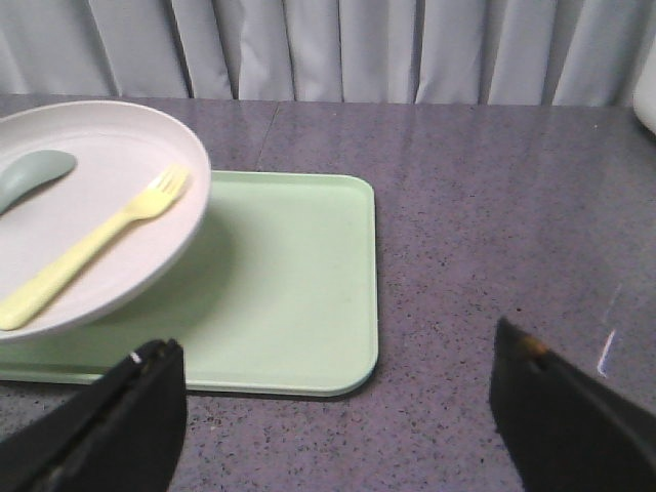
Along the tool axis, the fork sits beyond the tool tip by 0.195 m.
The axial distance from the jaws to the teal spoon is 0.308 m.
Measured from the fingertips, the plate at pixel (121, 142) is 0.384 m away.
Along the gripper's pointing direction, the light green tray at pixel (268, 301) lies ahead of the fingertips by 0.243 m.
Relative to the gripper, the fork is on the left.
